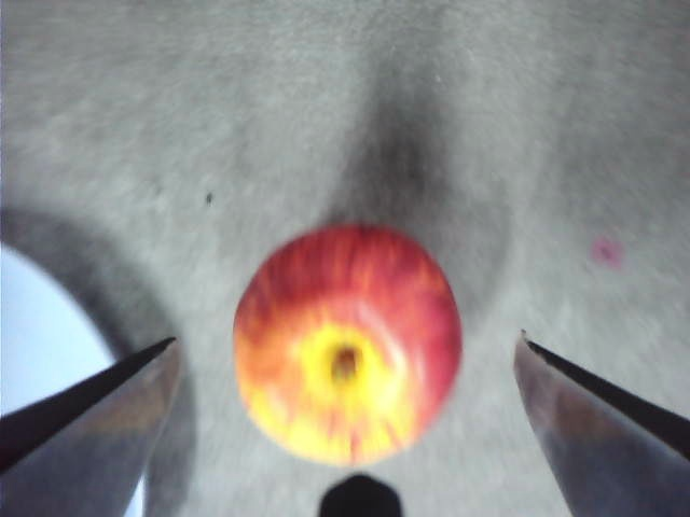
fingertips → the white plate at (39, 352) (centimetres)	18
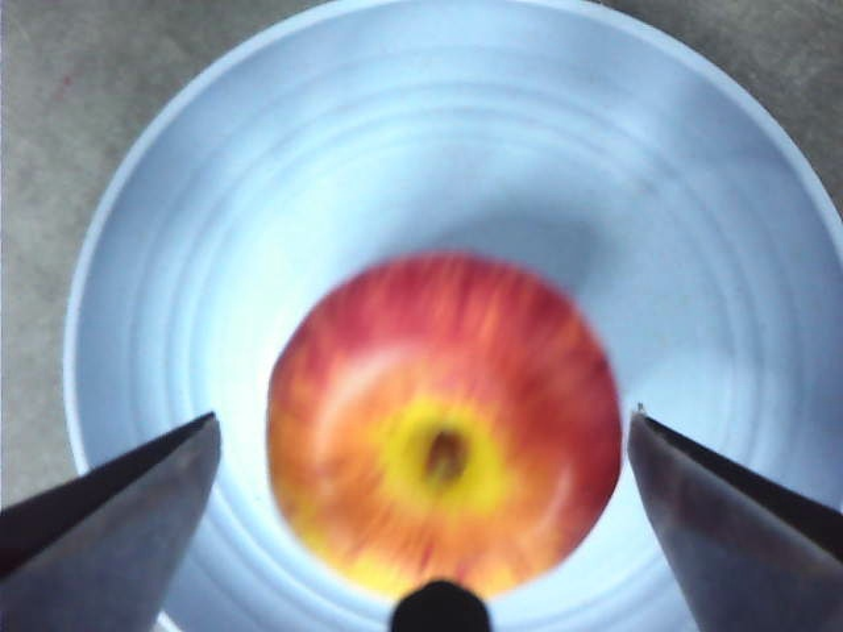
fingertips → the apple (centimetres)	2
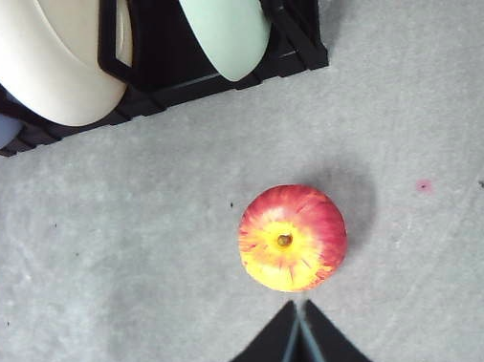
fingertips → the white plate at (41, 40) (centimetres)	27
